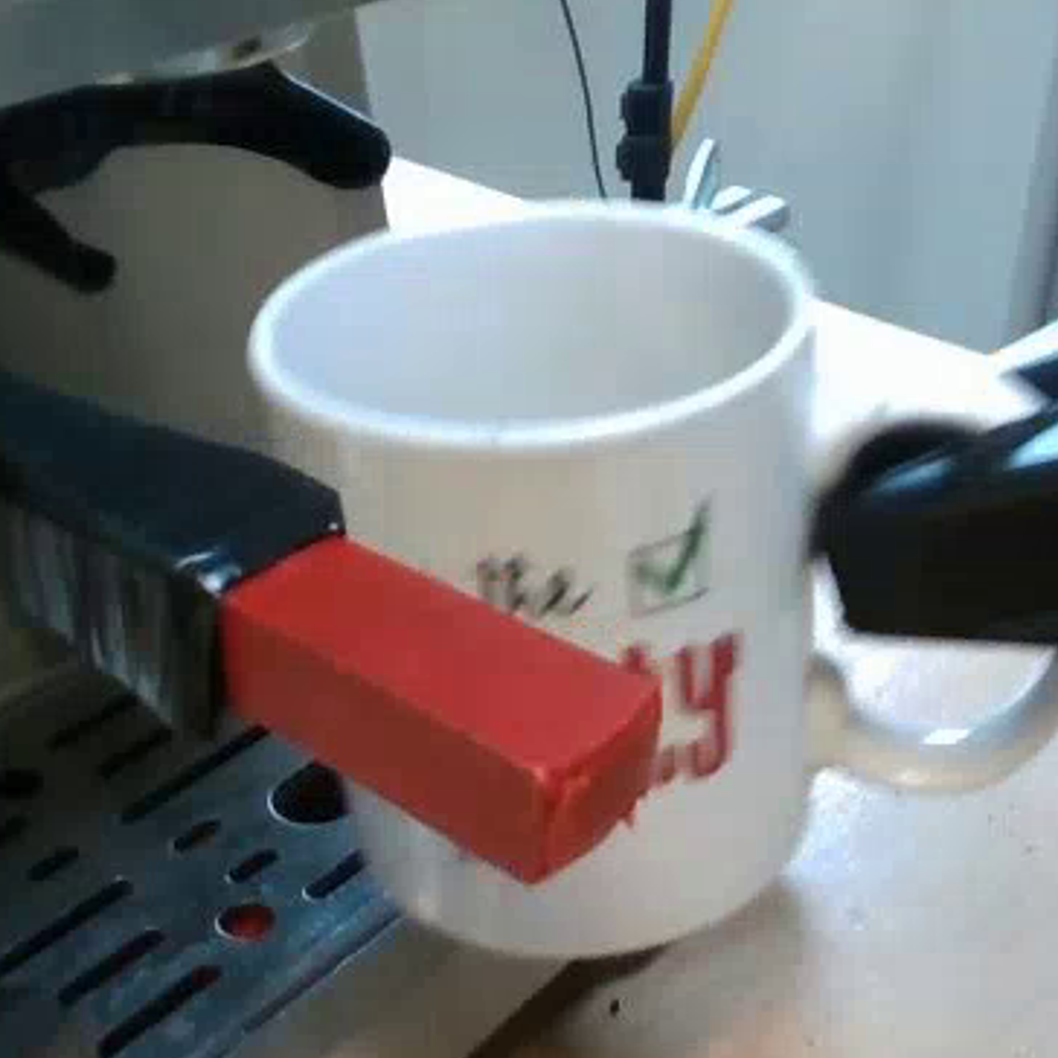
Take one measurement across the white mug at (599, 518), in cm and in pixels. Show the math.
Real size ≈ 11.7 cm
Edges: (455, 230), (777, 872)
Size in pixels = √((777 − 455)² + (872 − 230)²) = 718 px
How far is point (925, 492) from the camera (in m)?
0.245
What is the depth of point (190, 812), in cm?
37.2
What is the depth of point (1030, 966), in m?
0.427
